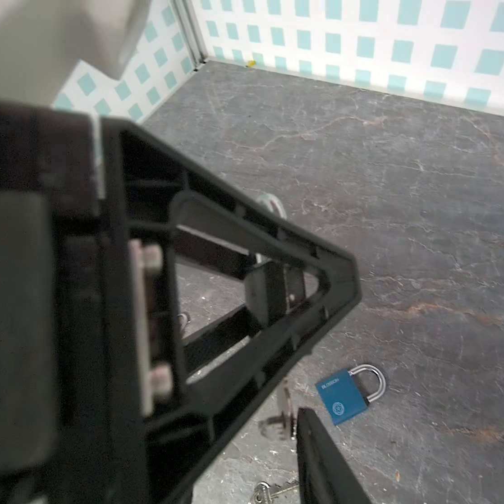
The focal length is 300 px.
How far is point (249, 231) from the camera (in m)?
0.076
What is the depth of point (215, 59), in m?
0.710
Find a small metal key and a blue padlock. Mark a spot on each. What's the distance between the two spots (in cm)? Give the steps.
Small metal key: at (263, 497), depth ~ 27.3 cm
Blue padlock: at (341, 397), depth ~ 28.5 cm
Offset in the image plane ~ 10.9 cm
Depth offset = 28.5 - 27.3 = 1.2 cm
Total distance = sqrt(offset in the image plane**2 + depth offset**2) = sqrt(10.9**2 + 1.2**2) = 11.0 cm
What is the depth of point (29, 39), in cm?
7.1
